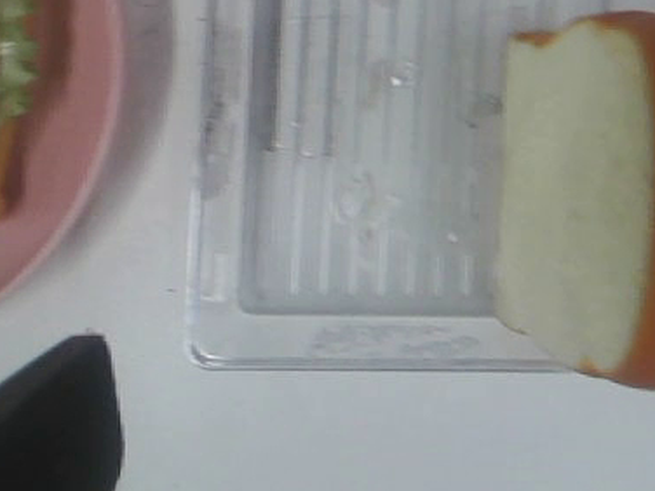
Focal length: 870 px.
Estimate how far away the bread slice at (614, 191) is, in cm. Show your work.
True size ≈ 9.6 cm
Endpoints: (604, 379), (624, 12)
Size in pixels = sqrt((624 - 604)^2 + (379 - 12)^2) = 368 px
Depth = focal length * true size / size in pixels = 870 * 9.6 / 368 = 22.7 cm
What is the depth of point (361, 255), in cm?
32.8
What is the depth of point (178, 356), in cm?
32.7
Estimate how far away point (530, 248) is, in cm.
29.0
